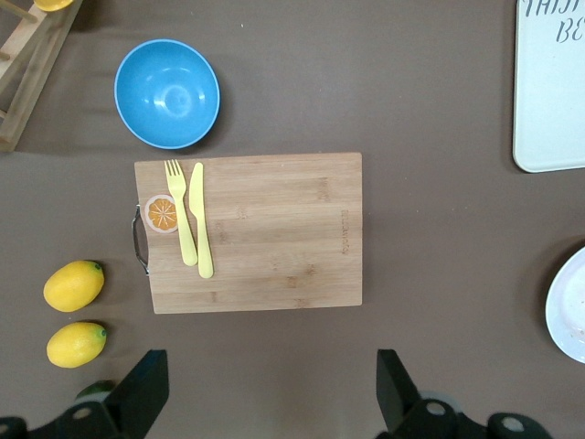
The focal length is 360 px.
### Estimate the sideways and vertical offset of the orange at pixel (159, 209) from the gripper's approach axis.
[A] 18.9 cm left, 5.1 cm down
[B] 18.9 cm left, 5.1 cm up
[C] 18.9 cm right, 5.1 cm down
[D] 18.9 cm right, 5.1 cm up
B

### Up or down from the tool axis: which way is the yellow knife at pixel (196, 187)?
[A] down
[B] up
B

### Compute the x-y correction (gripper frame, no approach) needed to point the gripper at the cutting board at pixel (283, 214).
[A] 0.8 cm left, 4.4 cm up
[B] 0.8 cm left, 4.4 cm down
A

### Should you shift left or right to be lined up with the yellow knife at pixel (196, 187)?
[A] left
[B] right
A

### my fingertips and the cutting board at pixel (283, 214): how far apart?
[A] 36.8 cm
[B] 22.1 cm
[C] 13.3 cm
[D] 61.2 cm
A

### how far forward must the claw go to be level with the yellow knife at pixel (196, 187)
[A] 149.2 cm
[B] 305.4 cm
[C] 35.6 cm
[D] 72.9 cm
C

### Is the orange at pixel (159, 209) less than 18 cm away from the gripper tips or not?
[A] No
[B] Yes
A

